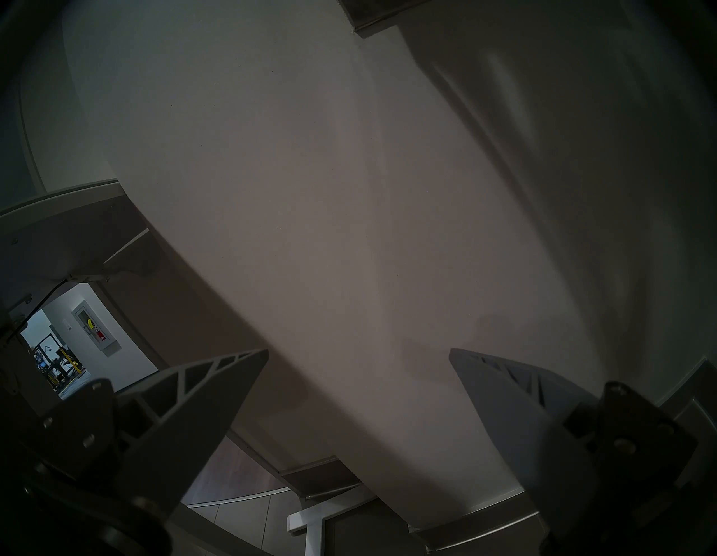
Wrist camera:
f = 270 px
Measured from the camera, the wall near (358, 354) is 34.2 centimeters away.
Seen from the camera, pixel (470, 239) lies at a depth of 28.9 centimeters.
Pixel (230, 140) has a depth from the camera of 24.3 centimeters.
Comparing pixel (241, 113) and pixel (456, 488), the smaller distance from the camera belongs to pixel (241, 113).
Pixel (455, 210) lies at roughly 27.6 centimeters from the camera.
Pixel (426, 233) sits 28.5 centimeters from the camera.
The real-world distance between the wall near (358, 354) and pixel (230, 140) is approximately 27.6 centimeters.
